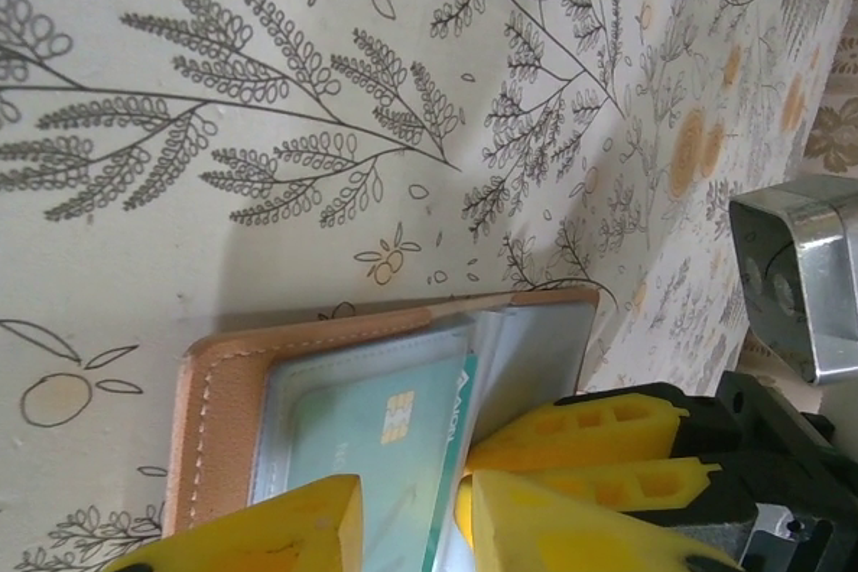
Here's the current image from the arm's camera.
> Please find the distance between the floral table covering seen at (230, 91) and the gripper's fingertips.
7.1 cm
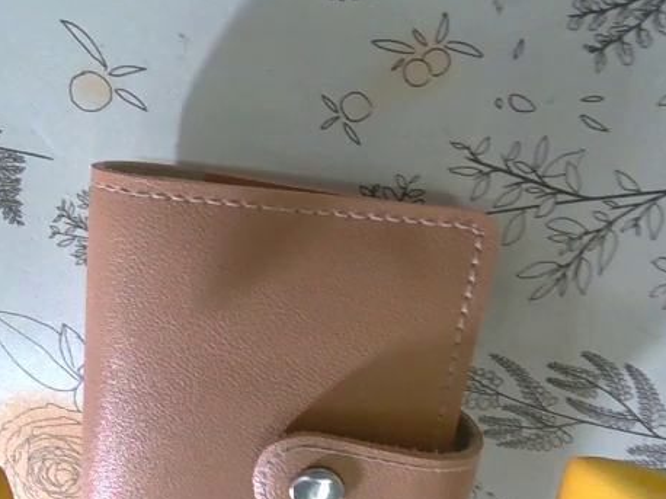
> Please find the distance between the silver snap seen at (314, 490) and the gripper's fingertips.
1.1 cm
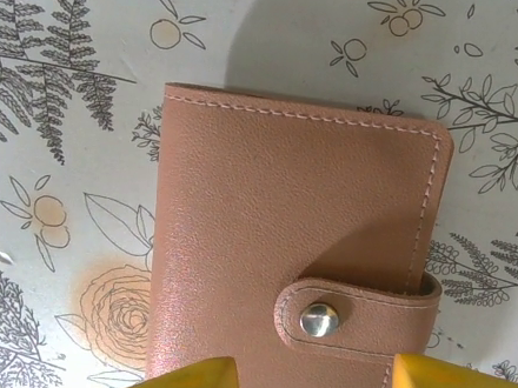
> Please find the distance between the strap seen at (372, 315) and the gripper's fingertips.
2.8 cm
